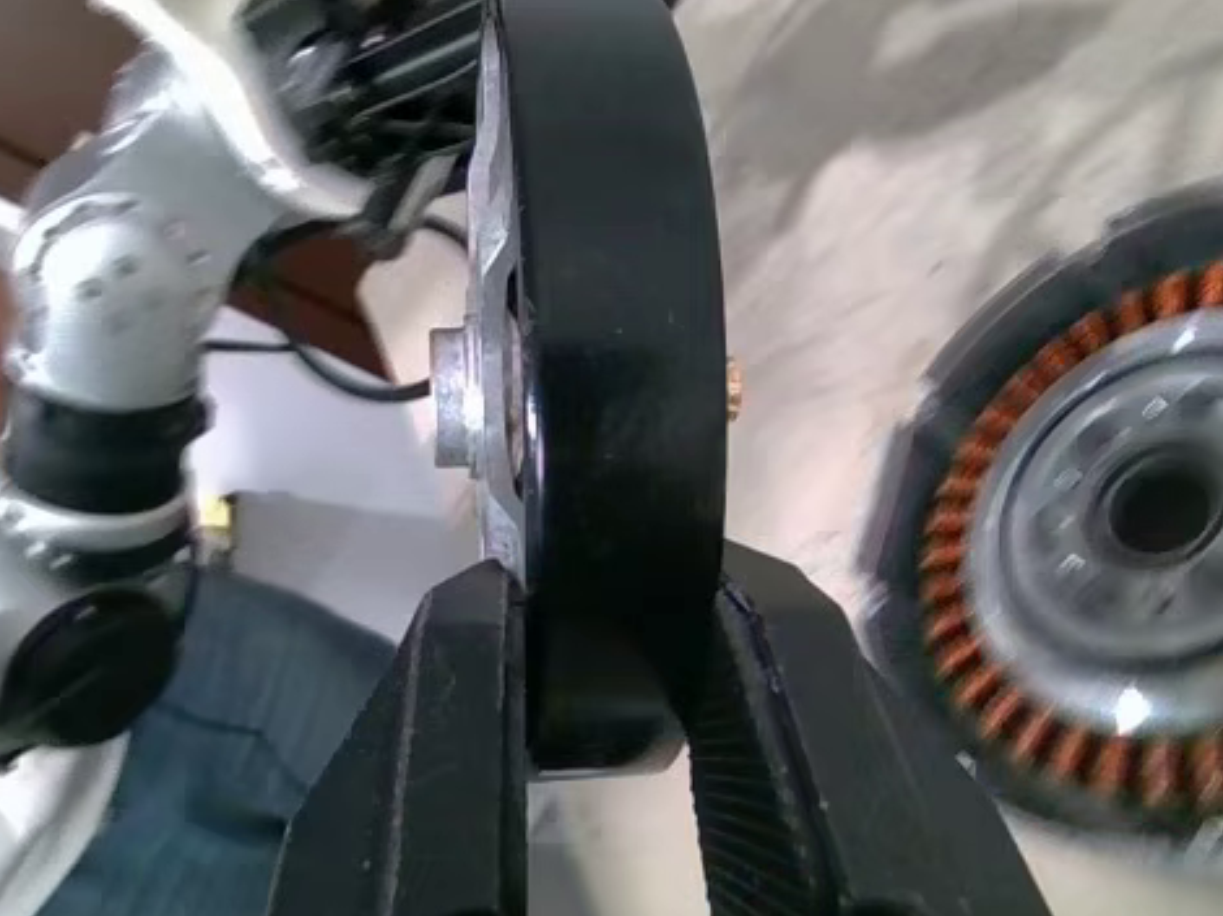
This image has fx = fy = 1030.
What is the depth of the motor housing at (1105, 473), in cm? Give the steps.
Physical size ≈ 9.1 cm
Endpoints: (1105, 235), (1105, 831)
Size in the image = 831 − 235 = 596 px
Depth = focal length × physical size / size in the image = 1030 × 9.1 / 596 = 15.7 cm
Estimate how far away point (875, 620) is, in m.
0.19
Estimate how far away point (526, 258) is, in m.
0.08
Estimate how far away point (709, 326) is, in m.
0.08
